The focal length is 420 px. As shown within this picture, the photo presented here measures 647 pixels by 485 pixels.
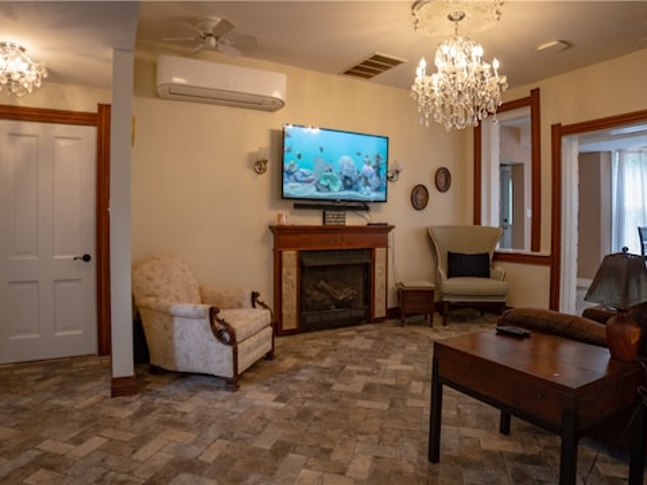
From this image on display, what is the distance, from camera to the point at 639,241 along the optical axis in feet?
24.4

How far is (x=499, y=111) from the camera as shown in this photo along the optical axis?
18.0ft

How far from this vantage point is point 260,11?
3241 mm

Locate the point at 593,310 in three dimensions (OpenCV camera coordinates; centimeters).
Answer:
(178, 45, 287)

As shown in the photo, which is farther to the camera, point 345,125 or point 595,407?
point 345,125

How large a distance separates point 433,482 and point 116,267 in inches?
88.2

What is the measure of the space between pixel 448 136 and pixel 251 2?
3369 mm

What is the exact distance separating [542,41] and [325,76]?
212 cm

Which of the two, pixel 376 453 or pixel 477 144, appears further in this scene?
pixel 477 144

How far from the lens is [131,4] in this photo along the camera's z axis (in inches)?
85.1

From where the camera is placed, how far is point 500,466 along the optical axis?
206 centimetres

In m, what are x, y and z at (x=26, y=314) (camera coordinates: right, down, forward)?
(-2.47, 0.60, 3.33)

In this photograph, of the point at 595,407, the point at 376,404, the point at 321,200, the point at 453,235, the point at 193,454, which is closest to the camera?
the point at 595,407

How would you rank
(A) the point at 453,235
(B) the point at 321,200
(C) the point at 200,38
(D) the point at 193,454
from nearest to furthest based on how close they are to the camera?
(D) the point at 193,454 → (C) the point at 200,38 → (B) the point at 321,200 → (A) the point at 453,235

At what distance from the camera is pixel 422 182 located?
5.43 m

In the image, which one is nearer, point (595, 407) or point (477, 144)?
point (595, 407)

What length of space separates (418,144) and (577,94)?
68.6 inches

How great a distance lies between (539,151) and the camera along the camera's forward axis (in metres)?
5.03

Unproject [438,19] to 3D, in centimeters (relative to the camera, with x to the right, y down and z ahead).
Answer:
(86, -168, 320)

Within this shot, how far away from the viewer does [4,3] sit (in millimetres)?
2072

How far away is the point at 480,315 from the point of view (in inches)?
209

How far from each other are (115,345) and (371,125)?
3676 millimetres

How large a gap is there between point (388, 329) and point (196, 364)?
7.59 ft
